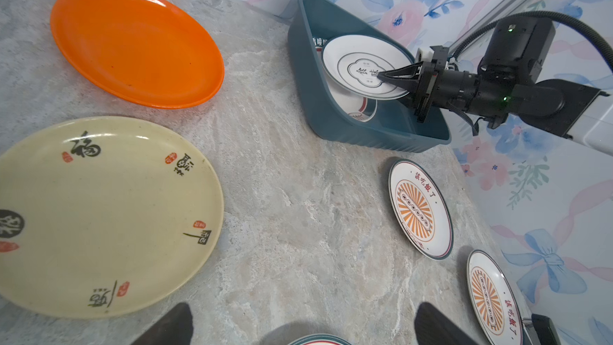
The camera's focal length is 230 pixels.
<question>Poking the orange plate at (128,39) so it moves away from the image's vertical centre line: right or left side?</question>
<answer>right</answer>
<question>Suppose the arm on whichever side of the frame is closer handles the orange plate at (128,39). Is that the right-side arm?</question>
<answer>no</answer>
